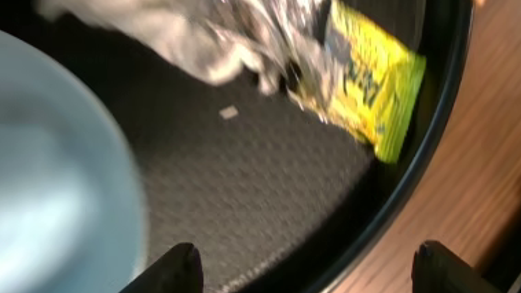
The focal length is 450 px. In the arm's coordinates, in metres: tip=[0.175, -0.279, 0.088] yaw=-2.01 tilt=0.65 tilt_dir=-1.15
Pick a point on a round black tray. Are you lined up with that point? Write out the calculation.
Round black tray: pixel (270, 191)
Spot straight below the gripper: (201, 193)
Offset right in the image ≈ 0.030 m
Offset up in the image ≈ -0.001 m
Image right, in the arm's axes = (cos(yaw), sin(yaw)) = (cos(-2.01), sin(-2.01)) = (-0.425, -0.905)
Image up, in the arm's axes = (-sin(yaw), cos(yaw)) = (0.905, -0.425)
Move = offset right × image right + offset up × image up = 0.030 × (-0.425, -0.905) + (-0.001) × (0.905, -0.425) = (-0.014, -0.027) m
Goal = tip + move = (0.175, -0.279) + (-0.014, -0.027) = (0.161, -0.306) m
Distance to move = √((-0.014)² + (-0.027)²) = 0.030 m
Lined up (within 0.02 m)? 0.030 ≥ 0.02, so no
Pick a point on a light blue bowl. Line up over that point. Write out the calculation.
Light blue bowl: pixel (7, 215)
Spot straight below the gripper: (201, 193)
Offset right in the image ≈ -0.066 m
Offset up in the image ≈ -0.002 m
Image right, in the arm's axes = (cos(yaw), sin(yaw)) = (cos(-2.01), sin(-2.01)) = (-0.425, -0.905)
Image up, in the arm's axes = (-sin(yaw), cos(yaw)) = (0.905, -0.425)
Move = offset right × image right + offset up × image up = -0.066 × (-0.425, -0.905) + (-0.002) × (0.905, -0.425) = (0.026, 0.061) m
Goal = tip + move = (0.175, -0.279) + (0.026, 0.061) = (0.201, -0.218) m
Distance to move = √(0.026² + 0.061²) = 0.066 m
Lined up to begin with (within 0.02 m)? 0.066 ≥ 0.02, so no
